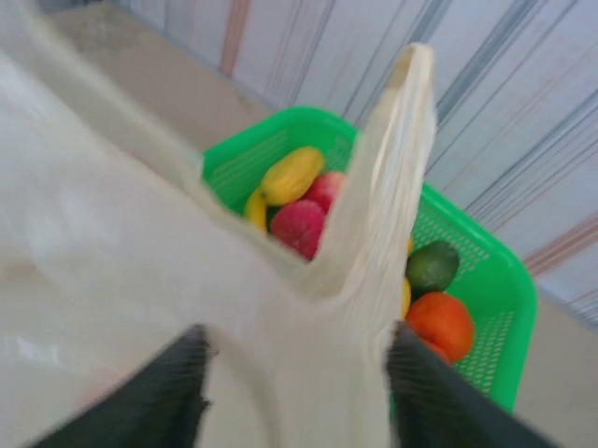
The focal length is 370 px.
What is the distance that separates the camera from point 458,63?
18.62 inches

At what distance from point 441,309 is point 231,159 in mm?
279

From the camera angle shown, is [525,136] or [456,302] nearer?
[456,302]

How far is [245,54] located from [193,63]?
3.56 inches

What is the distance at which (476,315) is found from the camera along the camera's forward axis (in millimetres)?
452

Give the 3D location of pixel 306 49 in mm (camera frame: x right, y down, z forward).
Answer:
(14, -264, 563)

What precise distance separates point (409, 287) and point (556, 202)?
10.35 inches

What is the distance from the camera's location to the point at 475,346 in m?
0.403

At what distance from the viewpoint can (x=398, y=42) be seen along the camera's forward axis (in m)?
0.493

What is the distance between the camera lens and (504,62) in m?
0.448

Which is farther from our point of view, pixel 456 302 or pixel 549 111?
pixel 549 111

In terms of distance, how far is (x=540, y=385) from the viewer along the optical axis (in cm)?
46.7

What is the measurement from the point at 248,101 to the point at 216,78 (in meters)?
0.070

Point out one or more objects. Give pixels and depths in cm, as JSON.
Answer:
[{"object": "orange", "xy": [441, 322], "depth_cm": 38.6}, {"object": "dark green avocado", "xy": [432, 266], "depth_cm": 43.5}]

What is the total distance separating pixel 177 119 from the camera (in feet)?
1.754

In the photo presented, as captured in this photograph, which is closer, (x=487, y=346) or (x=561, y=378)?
(x=487, y=346)

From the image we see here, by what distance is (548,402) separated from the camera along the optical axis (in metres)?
0.456

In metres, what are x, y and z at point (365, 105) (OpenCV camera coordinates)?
(0.107, -0.180, 0.569)
